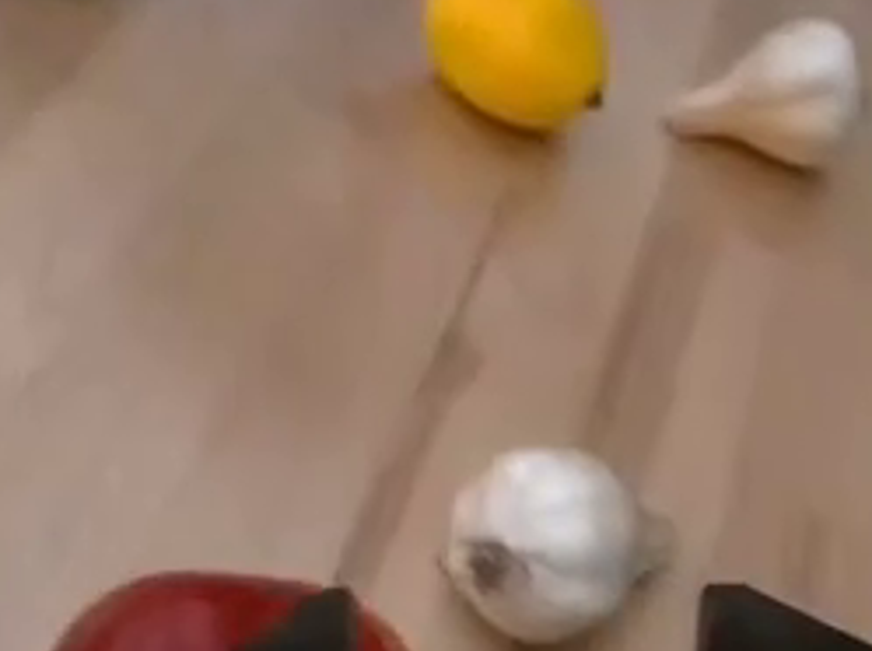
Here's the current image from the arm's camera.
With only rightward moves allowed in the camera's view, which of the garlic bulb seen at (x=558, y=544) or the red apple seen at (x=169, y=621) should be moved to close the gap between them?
the red apple
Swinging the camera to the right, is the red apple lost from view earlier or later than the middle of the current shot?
earlier
